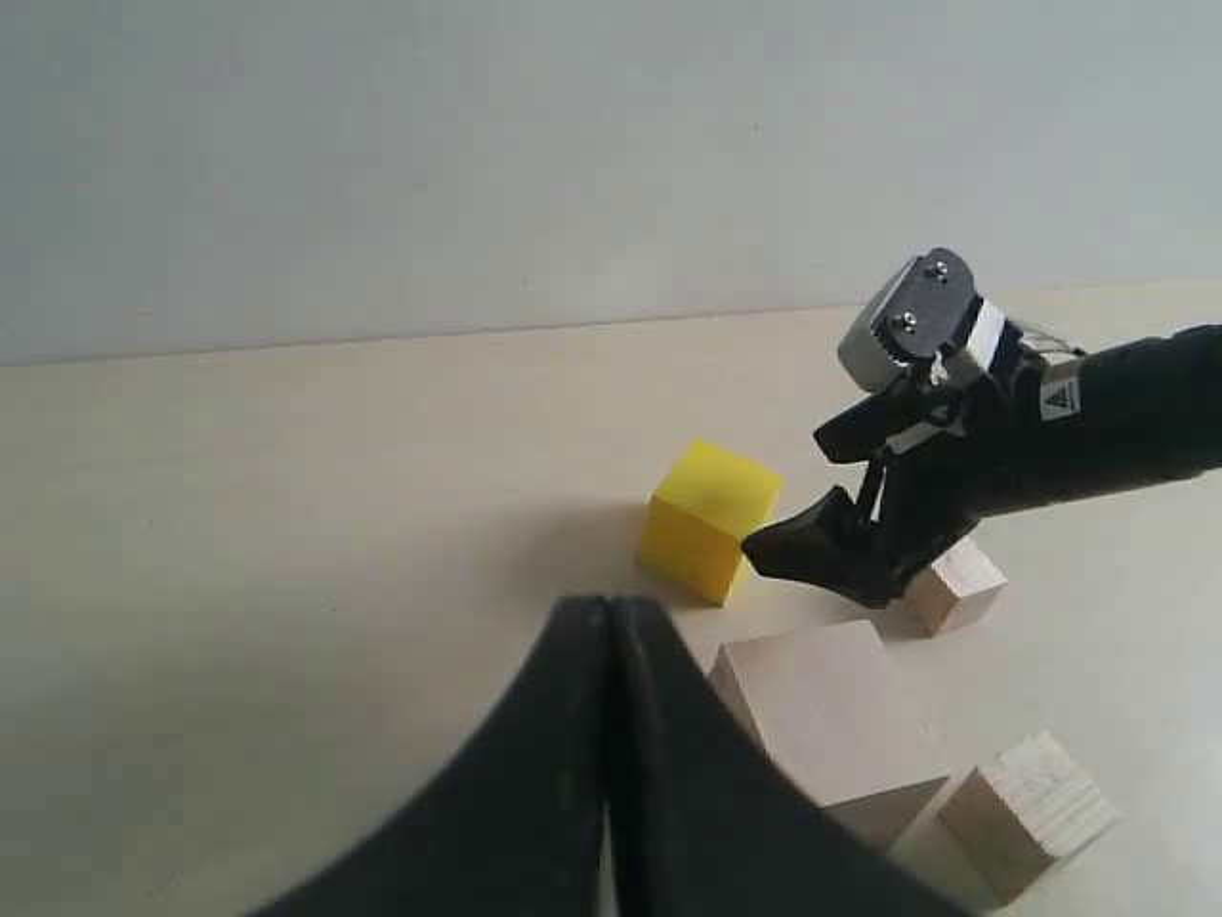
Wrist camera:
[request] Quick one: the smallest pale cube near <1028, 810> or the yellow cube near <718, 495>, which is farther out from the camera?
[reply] The yellow cube.
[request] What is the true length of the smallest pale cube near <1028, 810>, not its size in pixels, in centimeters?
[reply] 6.9 centimeters.
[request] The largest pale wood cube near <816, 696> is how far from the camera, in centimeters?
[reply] 42.5 centimeters.
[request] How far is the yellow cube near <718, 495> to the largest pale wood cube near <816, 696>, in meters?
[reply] 0.137 meters.
